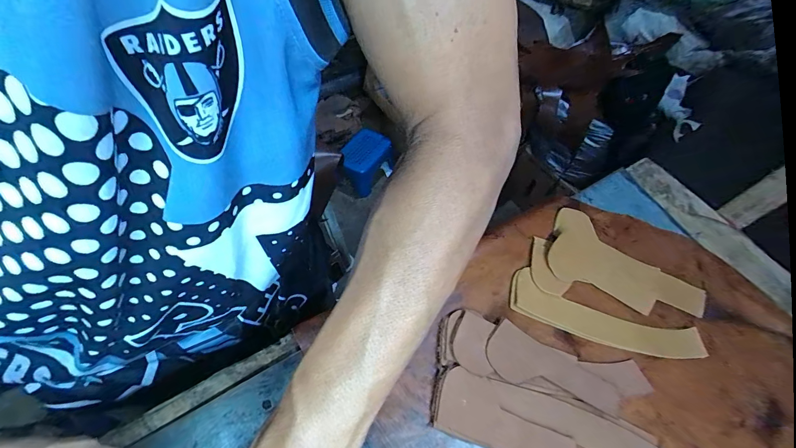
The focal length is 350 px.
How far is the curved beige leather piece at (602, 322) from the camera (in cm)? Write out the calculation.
Edges: (511, 285), (707, 356)
Physical size: about 23.6 cm
Size in pixels = sqrt((707 - 511)^2 + (356 - 285)^2) = 208 px
Distance from the camera = focal length * physical size / size in pixels = 350 * 23.6 / 208 = 39.7 cm
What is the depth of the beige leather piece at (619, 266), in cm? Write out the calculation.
Edges: (555, 219), (702, 316)
Physical size: about 21.9 cm
Size in pixels = sqrt((702 - 555)^2 + (316 - 219)^2) = 176 px
Distance from the camera = focal length * physical size / size in pixels = 350 * 21.9 / 176 = 43.6 cm
